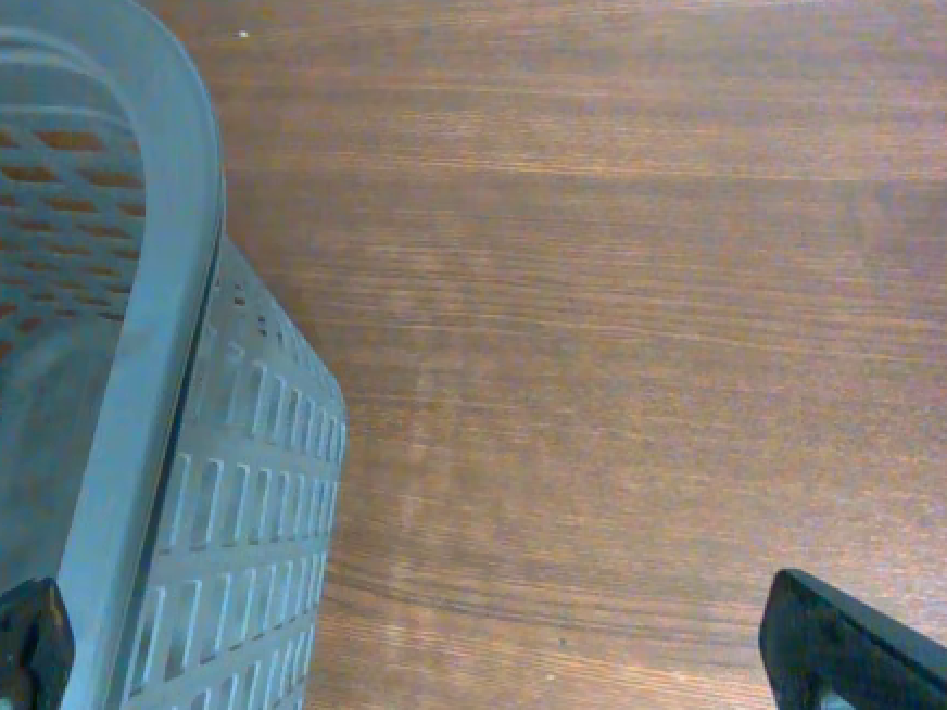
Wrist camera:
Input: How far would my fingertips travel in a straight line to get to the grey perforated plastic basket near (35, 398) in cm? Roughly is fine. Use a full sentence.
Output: The straight-line distance between the gripper tips and the grey perforated plastic basket near (35, 398) is 43 cm.
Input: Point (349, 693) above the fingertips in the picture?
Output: No.
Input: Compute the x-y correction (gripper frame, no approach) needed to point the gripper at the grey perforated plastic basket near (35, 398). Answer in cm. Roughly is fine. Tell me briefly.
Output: Move 25 cm to the left and 15 cm down.
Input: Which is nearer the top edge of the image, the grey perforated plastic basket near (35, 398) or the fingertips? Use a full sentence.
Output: The grey perforated plastic basket near (35, 398) is closer to the top edge than the fingertips.
